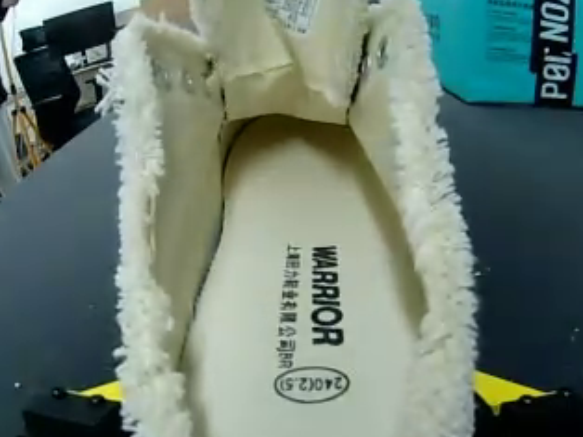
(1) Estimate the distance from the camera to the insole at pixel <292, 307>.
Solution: 10.1 cm
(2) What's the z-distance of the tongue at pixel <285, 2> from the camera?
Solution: 12.0 cm
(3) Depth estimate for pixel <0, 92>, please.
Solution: 144.9 cm
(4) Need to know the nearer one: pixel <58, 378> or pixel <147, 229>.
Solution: Pixel <147, 229>
